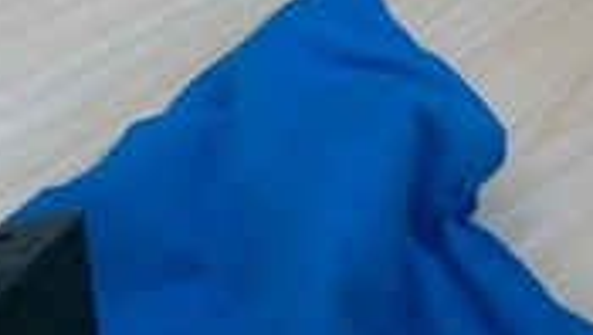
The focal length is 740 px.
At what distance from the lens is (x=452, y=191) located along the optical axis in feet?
0.563

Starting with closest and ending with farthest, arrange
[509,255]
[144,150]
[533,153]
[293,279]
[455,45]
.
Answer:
[293,279]
[509,255]
[144,150]
[533,153]
[455,45]

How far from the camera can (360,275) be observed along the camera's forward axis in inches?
5.41

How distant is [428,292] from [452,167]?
0.030 meters

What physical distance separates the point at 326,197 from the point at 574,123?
5.04 inches

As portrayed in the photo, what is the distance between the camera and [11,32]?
25.6cm

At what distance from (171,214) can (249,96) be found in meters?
0.035

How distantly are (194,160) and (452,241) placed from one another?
0.069 m

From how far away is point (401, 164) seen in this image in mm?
155

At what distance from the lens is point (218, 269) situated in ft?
0.583

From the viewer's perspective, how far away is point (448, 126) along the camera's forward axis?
6.66 inches

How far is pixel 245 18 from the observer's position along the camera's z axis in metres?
0.264

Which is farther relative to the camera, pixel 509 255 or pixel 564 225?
pixel 564 225

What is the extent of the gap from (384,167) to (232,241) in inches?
1.68

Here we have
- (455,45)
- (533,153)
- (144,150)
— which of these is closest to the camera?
(144,150)

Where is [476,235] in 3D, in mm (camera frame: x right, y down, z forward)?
(43, 16, 173)

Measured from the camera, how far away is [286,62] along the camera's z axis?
193mm

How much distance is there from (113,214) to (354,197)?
6.4 centimetres

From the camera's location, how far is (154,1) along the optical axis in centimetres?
26.8

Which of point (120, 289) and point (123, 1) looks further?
point (123, 1)

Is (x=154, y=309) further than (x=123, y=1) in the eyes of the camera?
No

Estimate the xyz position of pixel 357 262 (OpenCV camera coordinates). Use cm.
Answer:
(1.2, 1.8, 13.8)

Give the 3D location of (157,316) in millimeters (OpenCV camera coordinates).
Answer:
(-32, 35, 173)
